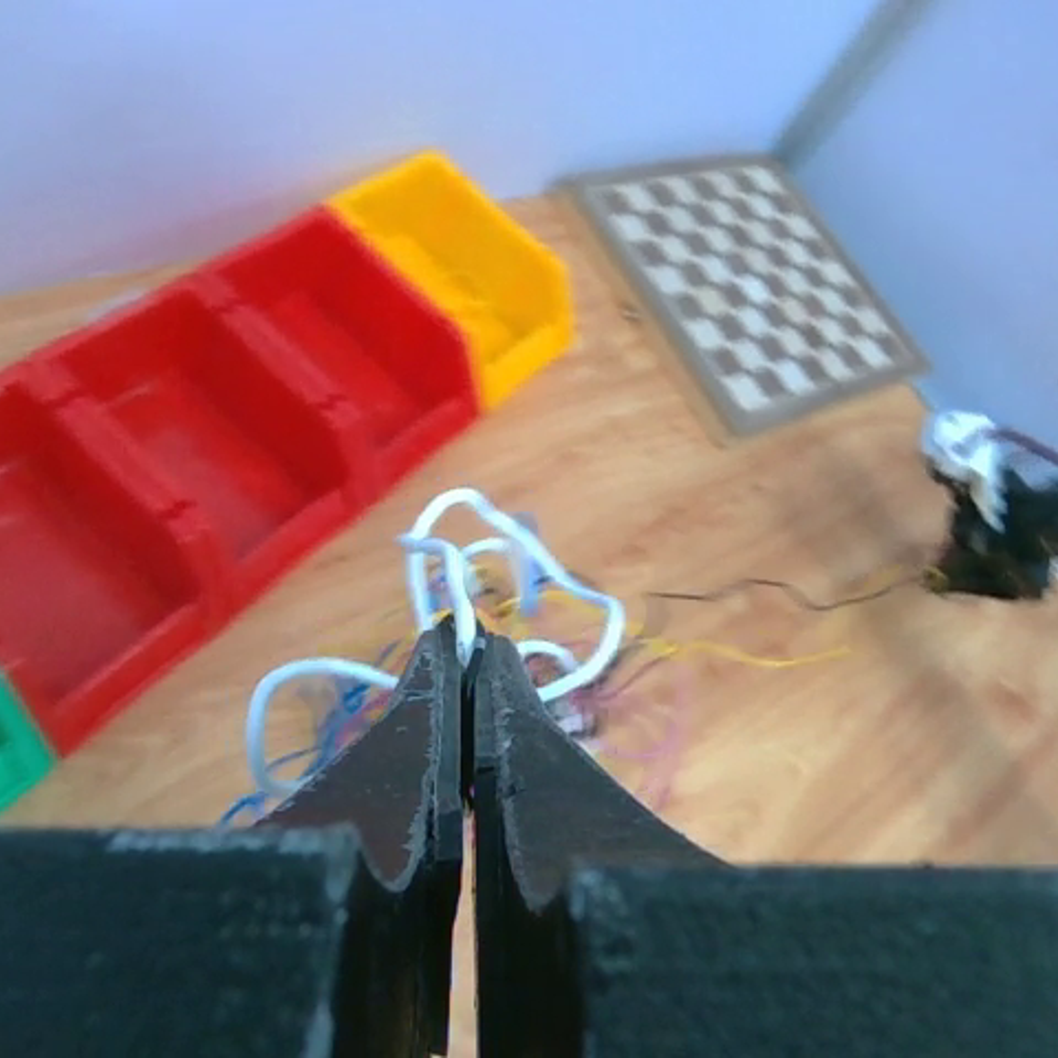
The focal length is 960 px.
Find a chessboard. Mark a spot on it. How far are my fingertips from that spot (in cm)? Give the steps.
Where the fingertips would meet: pixel (466, 650), depth ≈ 14.9 cm
Chessboard: pixel (785, 336), depth ≈ 86.4 cm
Forward = object depth − fingertip depth = 86.4 − 14.9 = 71.5 cm
Right of the fingertips ≈ 28.3 cm
Down from the fingertips ≈ -20.1 cm
Total distance = √(forward² + right² + down²) = √(71.5² + 28.3² + (-20.1)²) = 79.5 cm
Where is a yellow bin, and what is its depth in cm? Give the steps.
Pixel: (422, 214)
Opposite edges: (395, 166), (546, 365)
Size in pixels = √((546 − 395)² + (365 − 166)²) = 250 px
True size ≈ 18.5 cm
Depth = focal length × true size ÷ size in pixels = 960 × 18.5 ÷ 250 = 71.0 cm
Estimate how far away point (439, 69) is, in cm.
66.9
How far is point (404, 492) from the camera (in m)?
0.67
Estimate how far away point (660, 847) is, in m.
0.07
